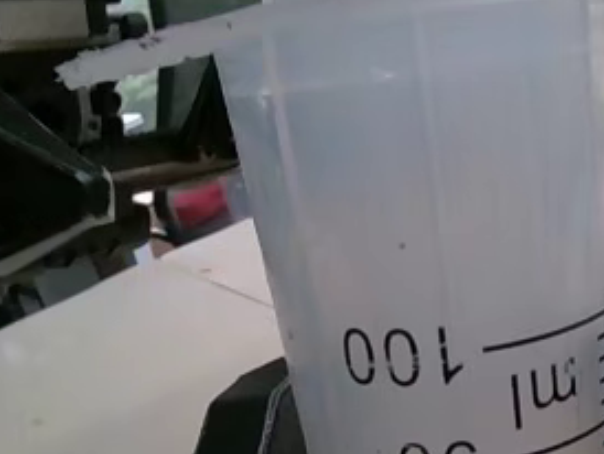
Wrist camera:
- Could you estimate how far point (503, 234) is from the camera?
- around 6.7 centimeters
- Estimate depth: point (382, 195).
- around 6.8 centimeters
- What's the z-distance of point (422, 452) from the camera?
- around 7.1 centimeters
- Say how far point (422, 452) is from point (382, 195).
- around 2.2 centimeters
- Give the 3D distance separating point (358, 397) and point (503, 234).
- around 1.8 centimeters
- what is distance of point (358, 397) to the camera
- around 7.2 centimeters
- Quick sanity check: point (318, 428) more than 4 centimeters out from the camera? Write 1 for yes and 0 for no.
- 1
